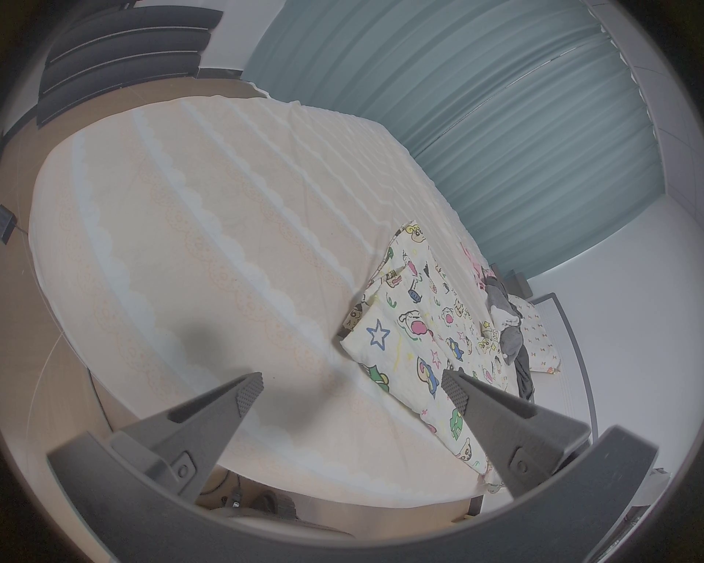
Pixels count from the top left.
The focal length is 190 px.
**the depth at the surface at (x=425, y=374)? Roughly is fine. Write numbers in words.**
Seventeen centimetres.

**How far from the camera would you say the surface at (x=519, y=357) is? Roughly is fine. Write numbers in words.**
Seventy-one centimetres.

**Which sits in front relative to the camera, the surface at (x=389, y=199) or the surface at (x=472, y=177)?**
The surface at (x=389, y=199).

**Between the surface at (x=433, y=196) and the surface at (x=362, y=452), which is nearer the lens?**
The surface at (x=362, y=452).

**What depth would a depth sensor at the camera report for the surface at (x=290, y=357)? Roughly is fine. Write numbers in words.**
Thirteen centimetres.

**How far is the surface at (x=425, y=374) from the surface at (x=472, y=177)? Roughly is fine. Write numbers in words.**
One hundred fifty-nine centimetres.

